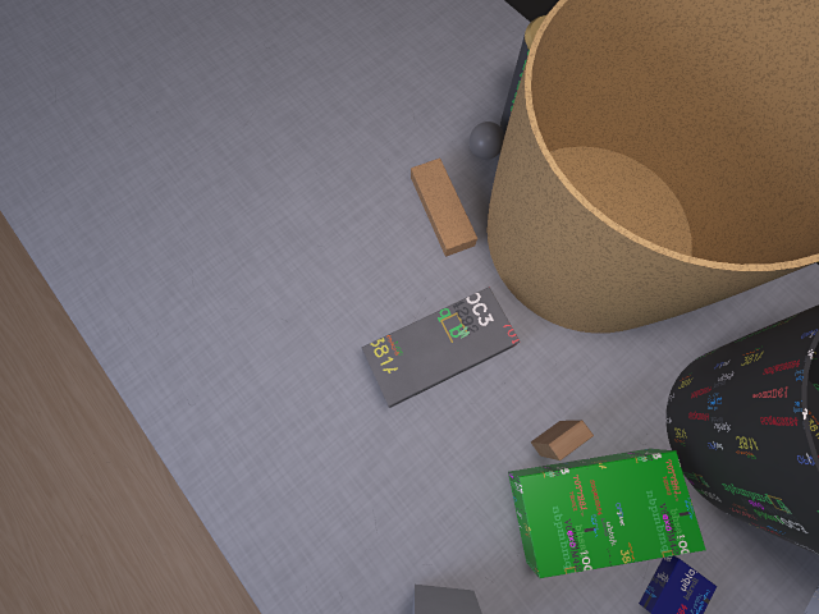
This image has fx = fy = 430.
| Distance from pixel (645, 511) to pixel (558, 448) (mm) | 95 |
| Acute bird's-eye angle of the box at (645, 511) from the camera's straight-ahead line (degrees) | 84 |
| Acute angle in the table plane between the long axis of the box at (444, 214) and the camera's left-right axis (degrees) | 69 |
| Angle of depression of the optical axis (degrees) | 75 |
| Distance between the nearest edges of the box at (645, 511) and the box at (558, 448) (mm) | 10 |
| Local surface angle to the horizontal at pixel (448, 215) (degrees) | 0 |
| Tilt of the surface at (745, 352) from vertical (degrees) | 6 |
